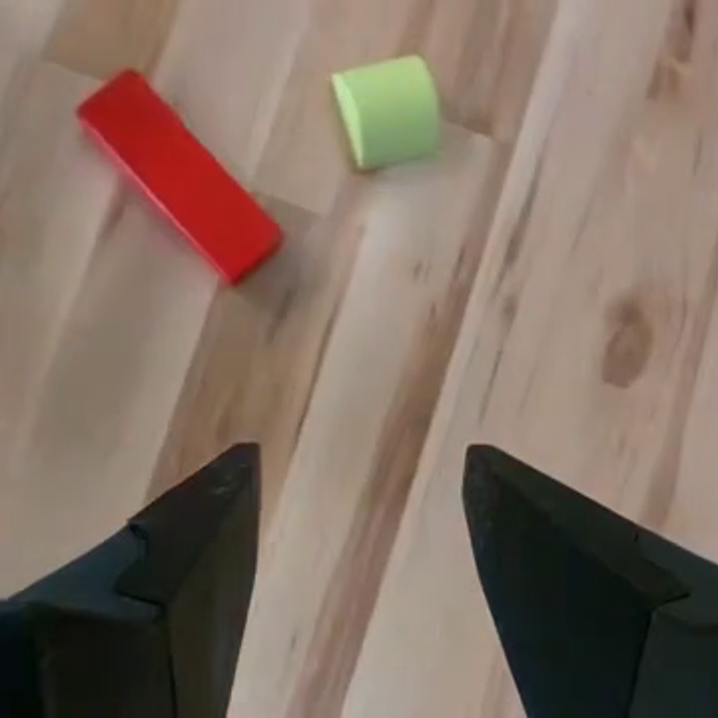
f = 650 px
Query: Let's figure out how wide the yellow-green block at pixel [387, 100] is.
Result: Approx. 32 millimeters
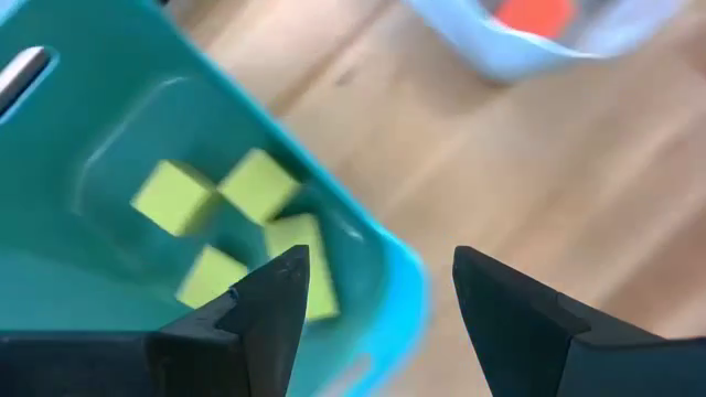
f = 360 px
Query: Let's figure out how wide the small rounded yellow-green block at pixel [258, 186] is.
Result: Approx. 31 millimeters
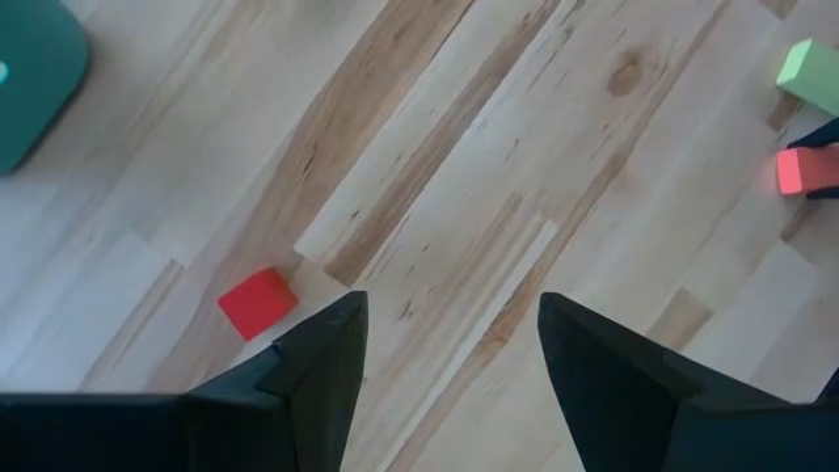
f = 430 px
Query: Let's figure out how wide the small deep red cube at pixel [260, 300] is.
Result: Approx. 37 millimeters
